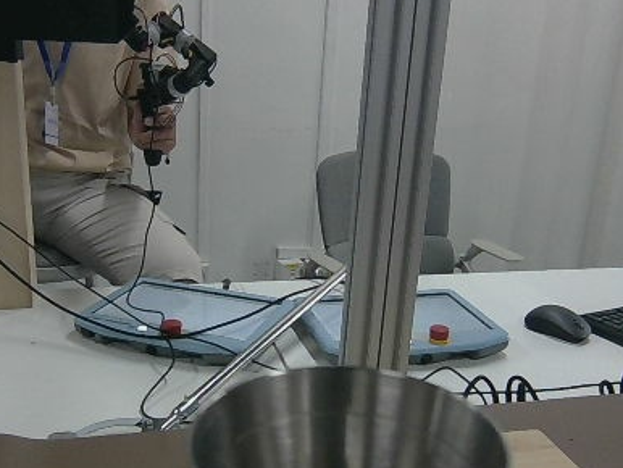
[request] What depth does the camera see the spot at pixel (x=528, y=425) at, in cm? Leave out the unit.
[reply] 74.8
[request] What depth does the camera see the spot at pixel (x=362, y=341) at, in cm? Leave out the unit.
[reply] 69.2
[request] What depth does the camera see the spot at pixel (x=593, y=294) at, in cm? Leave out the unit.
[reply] 147.1
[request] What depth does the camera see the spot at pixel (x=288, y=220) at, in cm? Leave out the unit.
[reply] 278.5
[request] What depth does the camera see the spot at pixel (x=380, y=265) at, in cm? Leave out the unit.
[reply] 67.3
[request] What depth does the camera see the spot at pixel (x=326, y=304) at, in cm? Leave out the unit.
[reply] 125.6
